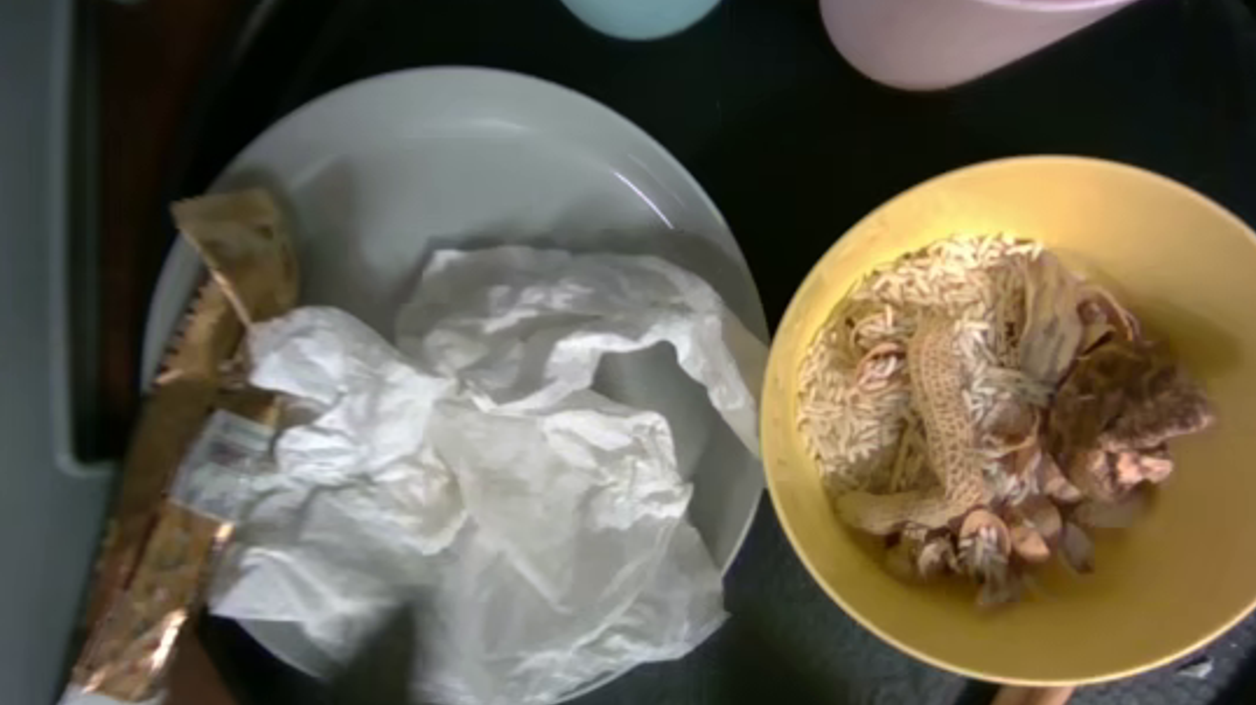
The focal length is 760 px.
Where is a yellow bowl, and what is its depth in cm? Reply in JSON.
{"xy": [1135, 229], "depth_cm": 17.3}
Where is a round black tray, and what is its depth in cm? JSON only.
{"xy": [1166, 92], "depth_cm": 20.1}
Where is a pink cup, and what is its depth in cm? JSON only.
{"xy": [949, 1], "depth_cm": 14.1}
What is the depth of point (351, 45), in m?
0.240
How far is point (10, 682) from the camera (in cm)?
21.0
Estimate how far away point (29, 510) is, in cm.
21.5
